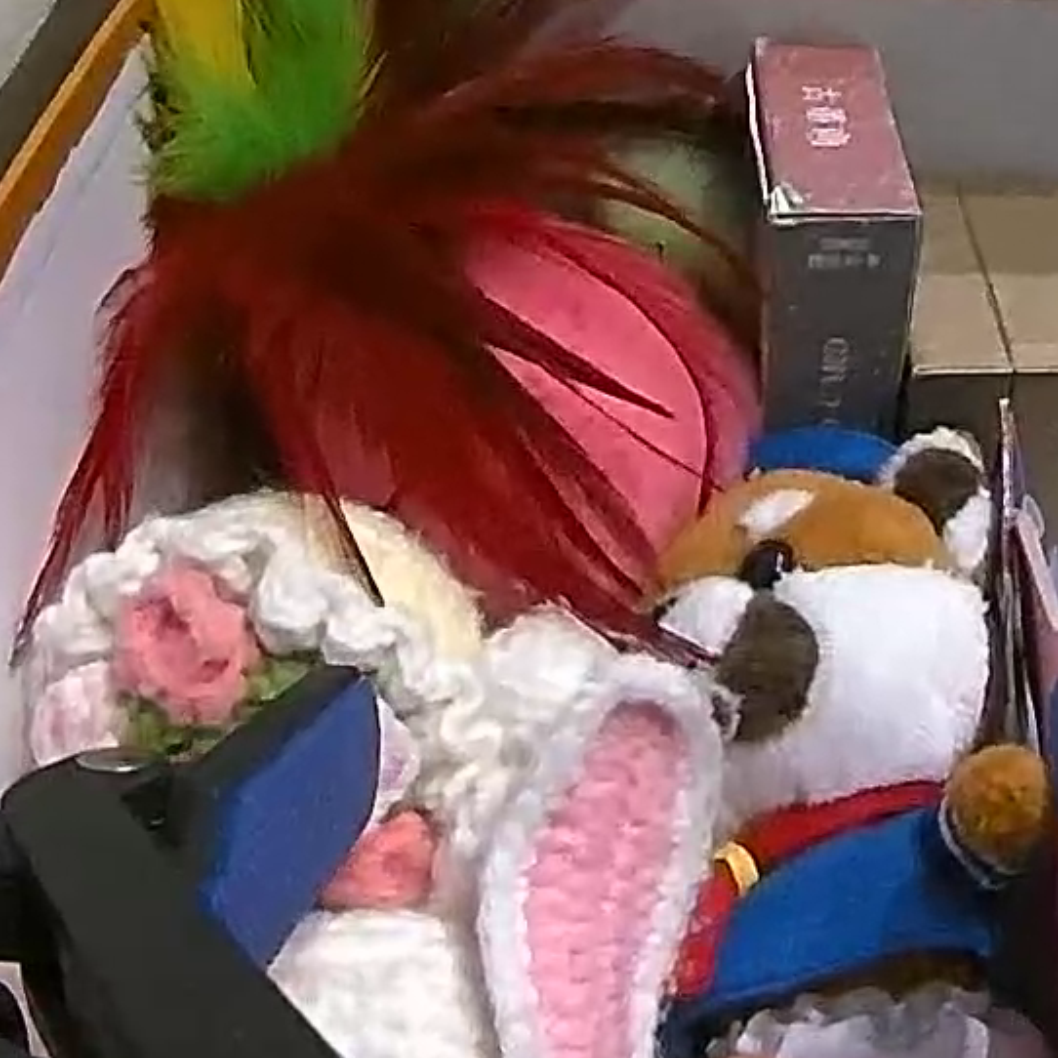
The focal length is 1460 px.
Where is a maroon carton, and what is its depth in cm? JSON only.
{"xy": [830, 233], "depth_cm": 22.1}
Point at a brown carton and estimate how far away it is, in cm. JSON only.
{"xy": [1025, 291], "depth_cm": 25.4}
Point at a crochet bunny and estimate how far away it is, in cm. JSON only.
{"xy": [561, 799], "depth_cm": 15.7}
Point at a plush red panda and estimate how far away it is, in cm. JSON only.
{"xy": [830, 641], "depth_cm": 18.3}
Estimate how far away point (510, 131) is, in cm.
24.1
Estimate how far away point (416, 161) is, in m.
0.236
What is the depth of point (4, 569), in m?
0.165
